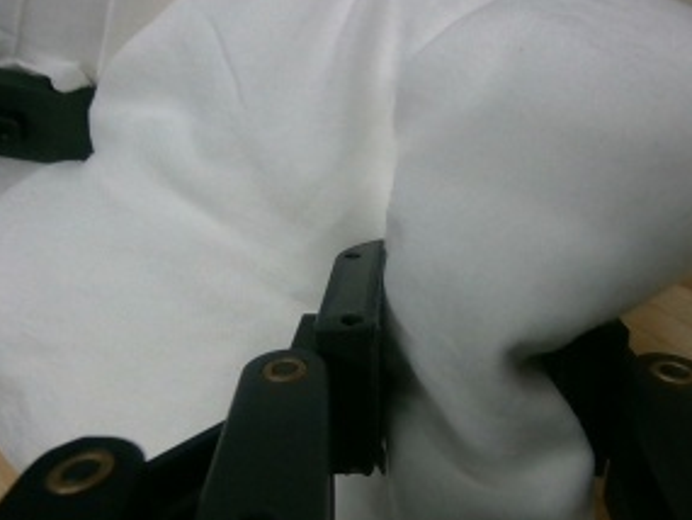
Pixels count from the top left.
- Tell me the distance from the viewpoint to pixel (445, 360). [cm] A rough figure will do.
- Approx. 8cm.
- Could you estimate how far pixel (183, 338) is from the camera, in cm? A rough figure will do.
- Approx. 12cm.
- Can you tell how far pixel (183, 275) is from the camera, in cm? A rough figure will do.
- Approx. 13cm.
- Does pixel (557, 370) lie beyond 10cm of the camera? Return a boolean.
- False
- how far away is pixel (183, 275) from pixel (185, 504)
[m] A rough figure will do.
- Approx. 0.07m.
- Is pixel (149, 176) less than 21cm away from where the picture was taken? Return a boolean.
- True
